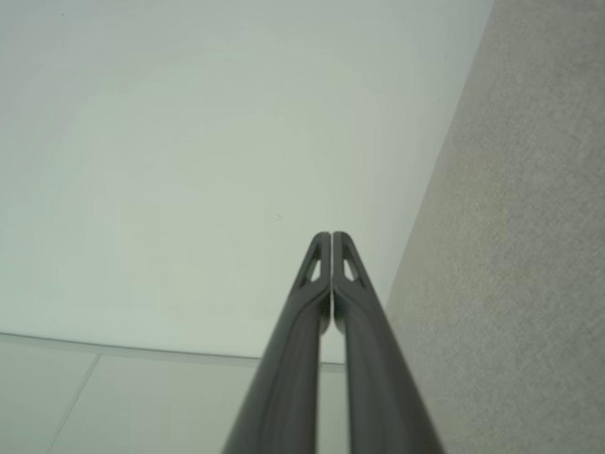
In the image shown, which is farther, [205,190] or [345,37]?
[205,190]

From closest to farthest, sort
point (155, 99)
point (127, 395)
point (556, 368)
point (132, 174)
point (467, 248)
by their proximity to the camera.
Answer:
1. point (556, 368)
2. point (467, 248)
3. point (155, 99)
4. point (132, 174)
5. point (127, 395)

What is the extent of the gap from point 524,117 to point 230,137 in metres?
0.536

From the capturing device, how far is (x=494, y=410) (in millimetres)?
211

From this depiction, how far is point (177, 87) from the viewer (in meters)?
0.589

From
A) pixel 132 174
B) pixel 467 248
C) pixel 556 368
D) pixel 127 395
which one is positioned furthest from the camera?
pixel 127 395

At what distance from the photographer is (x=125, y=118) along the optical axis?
0.625m

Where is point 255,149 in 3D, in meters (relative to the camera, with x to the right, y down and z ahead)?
(-0.097, -0.162, 0.646)

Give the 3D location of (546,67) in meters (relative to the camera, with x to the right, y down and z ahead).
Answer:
(0.169, -0.111, 0.194)

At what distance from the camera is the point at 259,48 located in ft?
1.776

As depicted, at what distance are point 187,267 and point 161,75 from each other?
43.5cm

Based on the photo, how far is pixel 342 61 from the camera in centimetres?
53.2

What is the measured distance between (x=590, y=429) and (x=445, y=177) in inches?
10.68

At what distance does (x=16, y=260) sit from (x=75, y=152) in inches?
14.82

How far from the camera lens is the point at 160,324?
0.915 meters

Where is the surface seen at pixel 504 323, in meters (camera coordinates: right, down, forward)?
(0.147, 0.071, 0.211)

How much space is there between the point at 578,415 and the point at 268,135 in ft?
1.968

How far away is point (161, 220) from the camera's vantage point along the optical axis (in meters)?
0.737

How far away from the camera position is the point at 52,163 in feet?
2.257

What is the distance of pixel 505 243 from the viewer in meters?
0.218

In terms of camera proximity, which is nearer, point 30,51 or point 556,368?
point 556,368

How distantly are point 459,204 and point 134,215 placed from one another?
27.66 inches

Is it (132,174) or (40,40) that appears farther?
(132,174)
